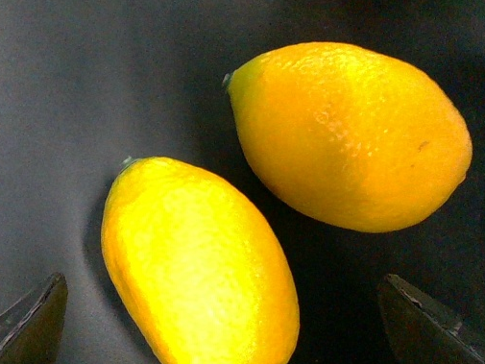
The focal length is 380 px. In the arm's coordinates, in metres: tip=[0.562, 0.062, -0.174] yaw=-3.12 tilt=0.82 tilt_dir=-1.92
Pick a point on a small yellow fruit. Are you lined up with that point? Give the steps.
Small yellow fruit: at (195, 260)
Spot straight below the gripper: (212, 287)
Error right in the image ≈ -0.004 m
Error up in the image ≈ 0.007 m
Image right, in the arm's axes = (cos(yaw), sin(yaw)) = (cos(-3.12), sin(-3.12)) = (-1.000, -0.022)
Image up, in the arm's axes = (-sin(yaw), cos(yaw)) = (0.022, -1.000)
Move = error right × image right + error up × image up = -0.004 × (-1.000, -0.022) + 0.007 × (0.022, -1.000) = (0.004, -0.007) m
New position = tip + move = (0.562, 0.062) + (0.004, -0.007) = (0.566, 0.055) m
Length of the move = √(0.004² + (-0.007)²) = 0.008 m
Lined up (within 0.02 m)? 0.008 < 0.02, so yes
